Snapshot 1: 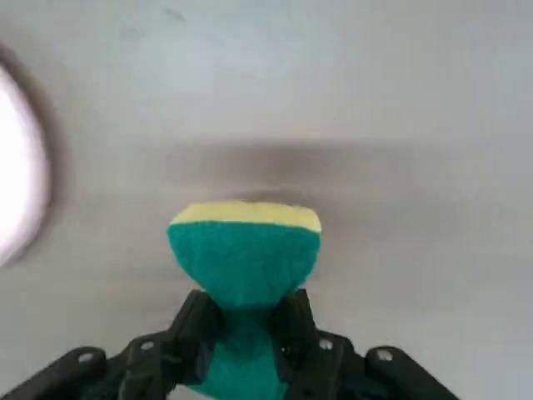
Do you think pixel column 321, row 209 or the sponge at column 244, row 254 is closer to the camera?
the sponge at column 244, row 254
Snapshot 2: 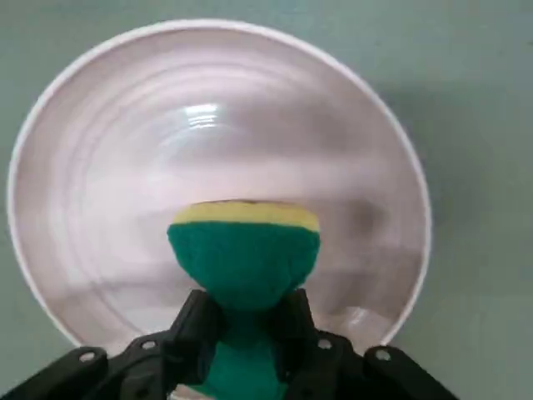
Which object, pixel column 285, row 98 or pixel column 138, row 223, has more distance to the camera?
pixel column 138, row 223
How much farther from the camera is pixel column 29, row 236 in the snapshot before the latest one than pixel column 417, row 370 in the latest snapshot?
159 millimetres
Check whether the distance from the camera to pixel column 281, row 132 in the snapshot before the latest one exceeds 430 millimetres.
no
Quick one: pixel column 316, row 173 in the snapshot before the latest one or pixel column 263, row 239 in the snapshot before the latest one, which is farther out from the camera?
pixel column 316, row 173 in the snapshot before the latest one
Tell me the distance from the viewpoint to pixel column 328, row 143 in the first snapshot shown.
approx. 235 millimetres
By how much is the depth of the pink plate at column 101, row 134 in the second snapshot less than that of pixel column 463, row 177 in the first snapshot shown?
90 millimetres
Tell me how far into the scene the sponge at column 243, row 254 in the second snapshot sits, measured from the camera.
approx. 131 millimetres
